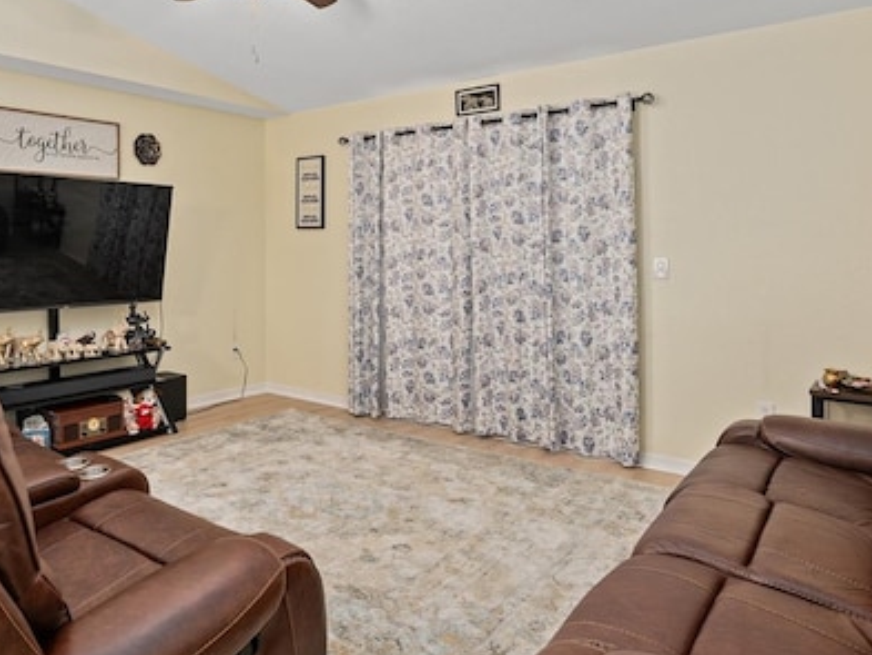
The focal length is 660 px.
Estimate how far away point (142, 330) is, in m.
4.75
